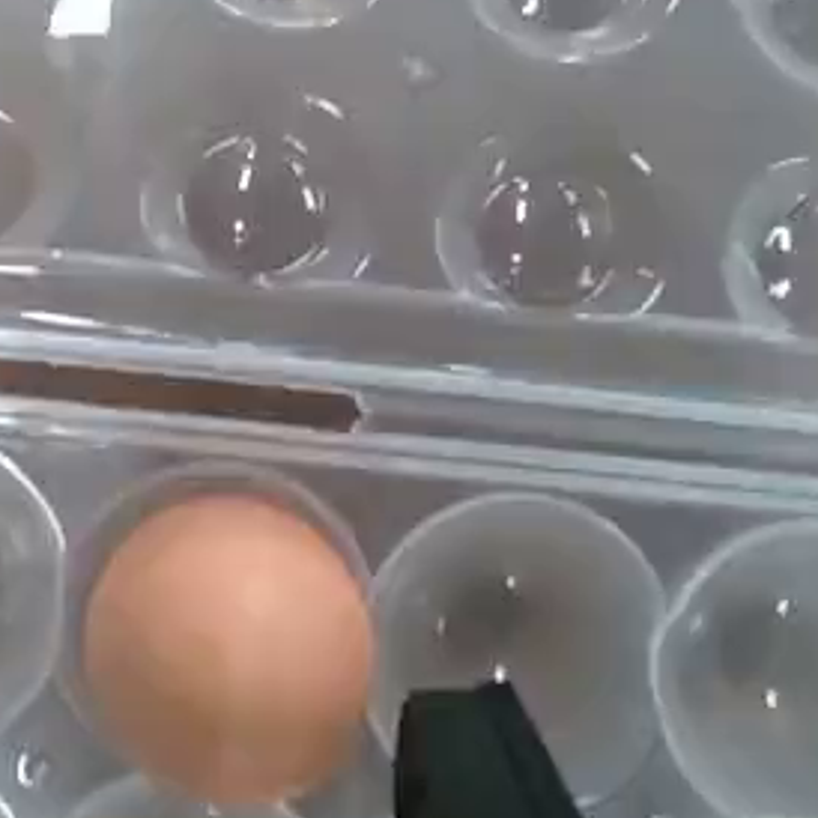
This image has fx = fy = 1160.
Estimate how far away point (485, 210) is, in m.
0.188
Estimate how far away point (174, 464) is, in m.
0.174
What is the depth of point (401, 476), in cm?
17.4
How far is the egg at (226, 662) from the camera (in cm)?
16.1
